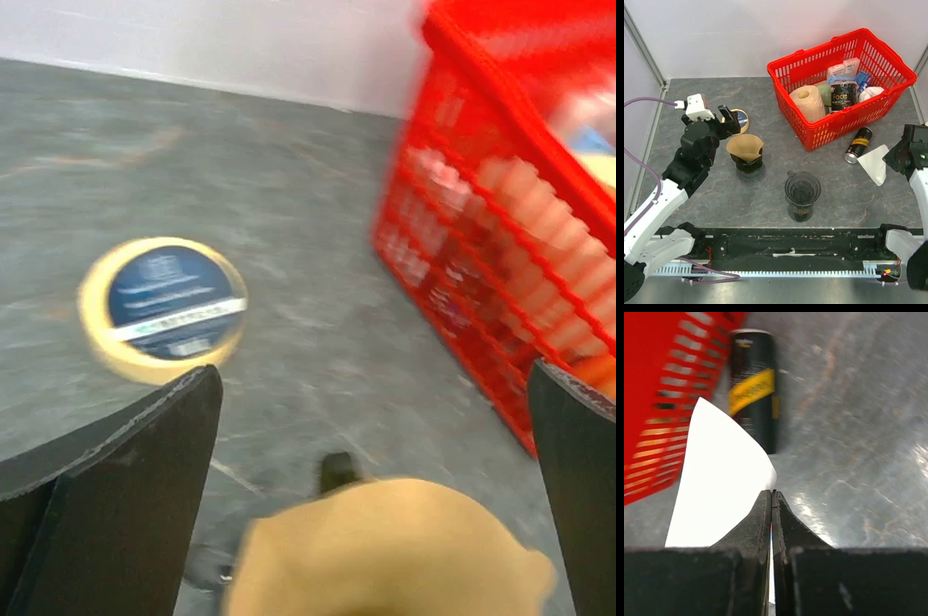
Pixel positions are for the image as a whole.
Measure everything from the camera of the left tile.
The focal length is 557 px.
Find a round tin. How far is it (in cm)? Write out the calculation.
Location: (165, 307)
Edge pixels: (85, 332), (243, 280)
Size in pixels = √((243 − 85)² + (332 − 280)²) = 166 px
Physical size ≈ 11.2 cm
Distance = focal length × physical size ÷ size in pixels = 557 × 11.2 ÷ 166 = 37.6 cm
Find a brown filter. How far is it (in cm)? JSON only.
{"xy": [394, 553], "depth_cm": 23.7}
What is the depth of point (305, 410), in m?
0.43
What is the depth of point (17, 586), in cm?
6.5
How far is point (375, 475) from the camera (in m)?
0.42
